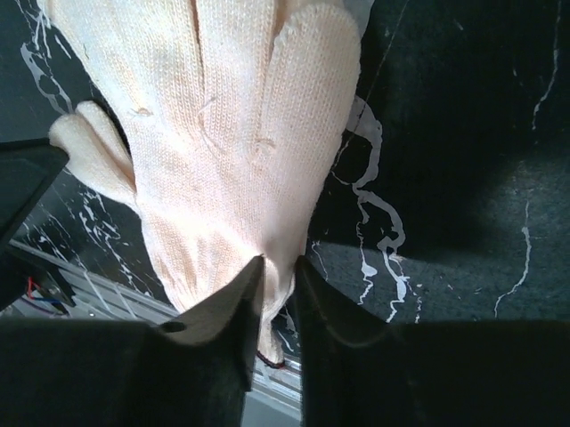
1. Looking at this photo, what's the depth of the point at (458,269)? Tell me briefly.
13.1 cm.
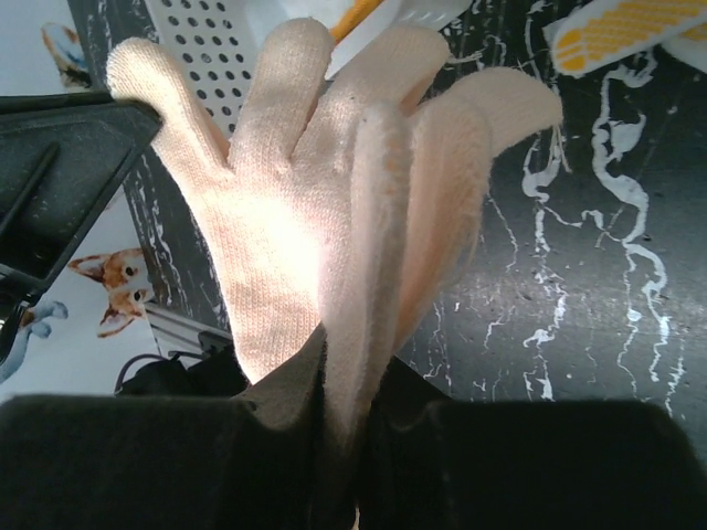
2. Looking at this photo, what's the depth of the point at (270,347)? Tell me briefly.
16.4 cm.
